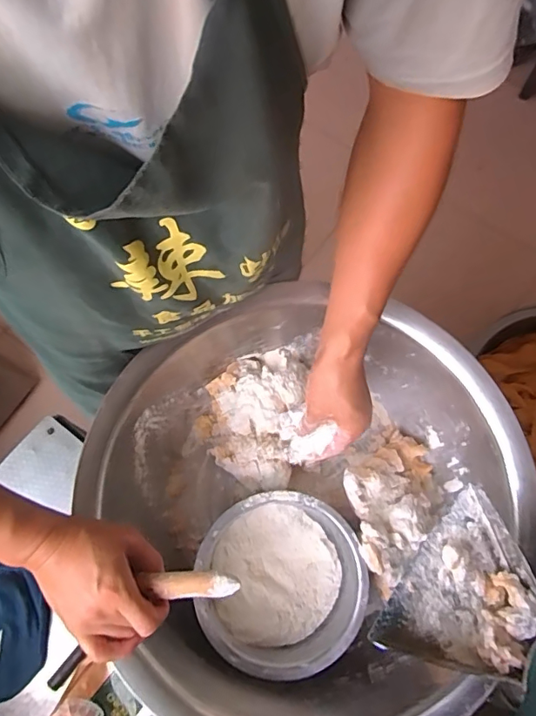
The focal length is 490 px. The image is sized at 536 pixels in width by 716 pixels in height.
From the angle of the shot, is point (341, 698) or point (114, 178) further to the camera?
point (341, 698)

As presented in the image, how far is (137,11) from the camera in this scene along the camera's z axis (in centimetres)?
21.0

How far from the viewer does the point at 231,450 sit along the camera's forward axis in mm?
605

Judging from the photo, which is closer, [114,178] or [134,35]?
[134,35]

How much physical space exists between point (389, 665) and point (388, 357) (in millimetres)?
339

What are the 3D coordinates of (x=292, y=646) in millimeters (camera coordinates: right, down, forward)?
(28, 320, 550)

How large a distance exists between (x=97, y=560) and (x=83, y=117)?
0.349 meters

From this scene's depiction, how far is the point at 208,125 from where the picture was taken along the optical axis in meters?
0.238

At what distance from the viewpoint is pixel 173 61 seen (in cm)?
23.9

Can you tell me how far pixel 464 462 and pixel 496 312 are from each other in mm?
1024

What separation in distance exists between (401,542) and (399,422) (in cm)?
15.8

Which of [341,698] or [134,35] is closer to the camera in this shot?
[134,35]

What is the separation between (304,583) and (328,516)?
10.1cm

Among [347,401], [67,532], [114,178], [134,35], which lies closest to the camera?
[134,35]

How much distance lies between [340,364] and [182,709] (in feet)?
1.138

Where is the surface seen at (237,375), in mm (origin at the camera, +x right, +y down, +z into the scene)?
(-37, 22, 609)

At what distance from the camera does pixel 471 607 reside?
17.95 inches

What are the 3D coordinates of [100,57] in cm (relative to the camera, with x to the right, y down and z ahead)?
(-7.3, -13.0, 21.5)

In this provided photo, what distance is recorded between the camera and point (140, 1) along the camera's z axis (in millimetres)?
207

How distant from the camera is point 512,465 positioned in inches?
20.61

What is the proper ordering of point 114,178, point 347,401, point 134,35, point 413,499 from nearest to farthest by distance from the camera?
1. point 134,35
2. point 114,178
3. point 347,401
4. point 413,499

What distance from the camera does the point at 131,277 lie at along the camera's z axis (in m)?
0.343

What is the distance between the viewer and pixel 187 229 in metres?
0.334
